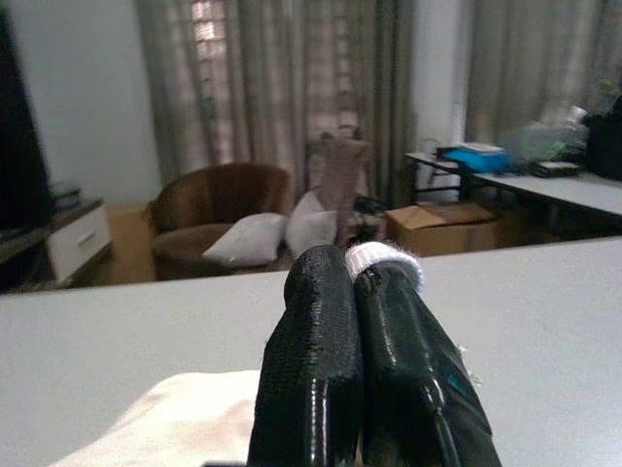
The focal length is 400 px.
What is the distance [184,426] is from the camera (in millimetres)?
305

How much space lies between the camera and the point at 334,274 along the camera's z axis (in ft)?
0.26

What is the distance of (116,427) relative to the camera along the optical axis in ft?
0.98

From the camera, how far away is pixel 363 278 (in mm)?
80

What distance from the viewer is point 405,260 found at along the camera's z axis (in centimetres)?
9.0

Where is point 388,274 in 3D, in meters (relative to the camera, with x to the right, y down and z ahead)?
(0.015, 0.008, 0.079)

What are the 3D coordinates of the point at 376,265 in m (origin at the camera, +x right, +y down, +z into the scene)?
(0.013, 0.006, 0.084)

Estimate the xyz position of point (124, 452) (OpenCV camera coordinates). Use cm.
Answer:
(-13.1, 15.2, 27.5)

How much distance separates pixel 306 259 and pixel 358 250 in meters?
0.01

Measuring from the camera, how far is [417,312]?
7.0 centimetres

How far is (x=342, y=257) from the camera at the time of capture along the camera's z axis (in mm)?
90

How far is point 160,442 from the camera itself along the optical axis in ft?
0.95

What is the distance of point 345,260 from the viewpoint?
8.9 cm
